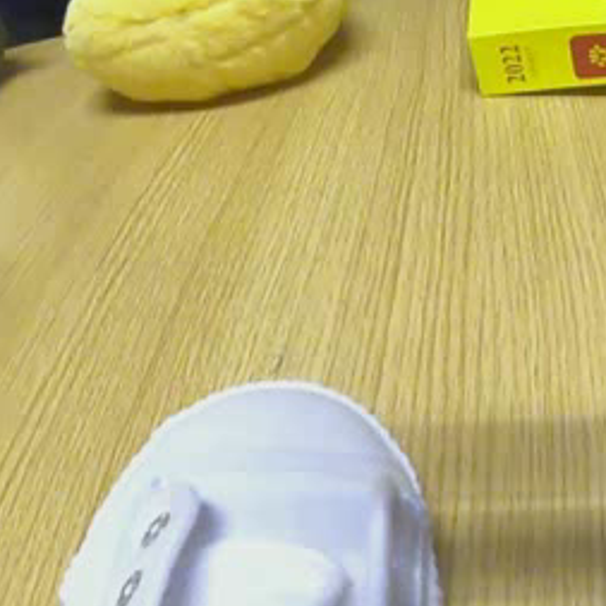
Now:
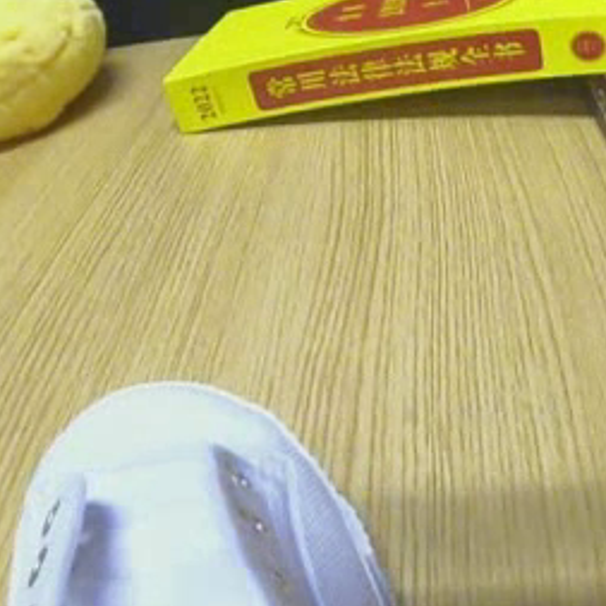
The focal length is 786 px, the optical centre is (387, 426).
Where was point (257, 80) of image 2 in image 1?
[579, 45]
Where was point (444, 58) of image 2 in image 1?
out of view
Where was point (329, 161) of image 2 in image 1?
out of view
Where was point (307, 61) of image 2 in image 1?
out of view
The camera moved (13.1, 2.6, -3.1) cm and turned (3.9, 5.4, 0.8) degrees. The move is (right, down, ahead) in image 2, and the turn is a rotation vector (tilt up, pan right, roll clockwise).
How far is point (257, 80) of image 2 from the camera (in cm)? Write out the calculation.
Same point in image 1: (579, 45)
Lens distortion: too large to triangulate
Depth by eye ~ 39.2 cm
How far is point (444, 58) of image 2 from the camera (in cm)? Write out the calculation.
Same point in image 1: out of view, so can't triangulate
Depth by eye ~ 37.8 cm
